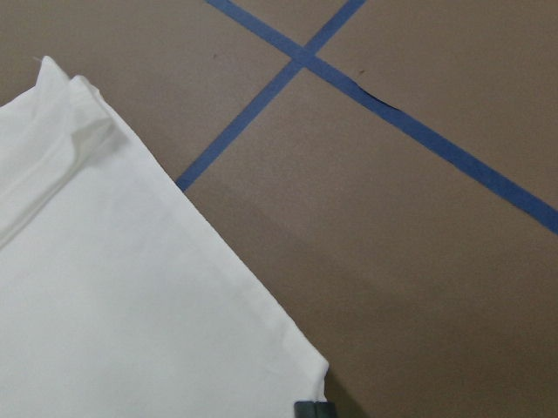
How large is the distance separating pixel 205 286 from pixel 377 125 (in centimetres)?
13.0

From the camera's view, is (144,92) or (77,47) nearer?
(144,92)

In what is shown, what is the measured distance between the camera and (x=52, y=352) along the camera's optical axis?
22.5 centimetres

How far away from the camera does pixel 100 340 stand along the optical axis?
220 mm

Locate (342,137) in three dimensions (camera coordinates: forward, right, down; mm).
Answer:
(228, 35, -40)

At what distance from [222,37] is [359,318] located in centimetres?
20.3

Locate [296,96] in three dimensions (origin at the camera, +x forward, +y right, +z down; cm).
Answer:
(24.5, 1.0, -6.8)

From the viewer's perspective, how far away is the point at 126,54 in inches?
11.47

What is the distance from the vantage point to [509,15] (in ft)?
0.74

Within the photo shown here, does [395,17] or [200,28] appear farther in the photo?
[200,28]

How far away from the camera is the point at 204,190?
0.24 meters

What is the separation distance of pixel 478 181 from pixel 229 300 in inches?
5.53

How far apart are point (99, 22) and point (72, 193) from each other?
0.474 feet

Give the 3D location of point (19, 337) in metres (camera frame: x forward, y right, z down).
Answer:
(0.233, -0.151, 0.075)

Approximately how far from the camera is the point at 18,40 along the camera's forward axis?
1.075 ft

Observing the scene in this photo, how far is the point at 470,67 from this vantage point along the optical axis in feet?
0.73

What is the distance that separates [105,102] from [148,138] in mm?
49

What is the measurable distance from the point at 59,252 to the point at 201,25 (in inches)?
7.01

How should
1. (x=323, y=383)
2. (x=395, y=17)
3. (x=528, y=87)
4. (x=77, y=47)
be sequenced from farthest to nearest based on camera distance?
(x=77, y=47), (x=395, y=17), (x=528, y=87), (x=323, y=383)

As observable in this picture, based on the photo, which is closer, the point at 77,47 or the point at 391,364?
the point at 391,364

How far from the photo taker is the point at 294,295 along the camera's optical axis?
20.7 centimetres

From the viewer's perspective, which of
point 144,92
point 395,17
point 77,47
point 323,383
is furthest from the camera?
point 77,47

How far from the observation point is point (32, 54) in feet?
1.04
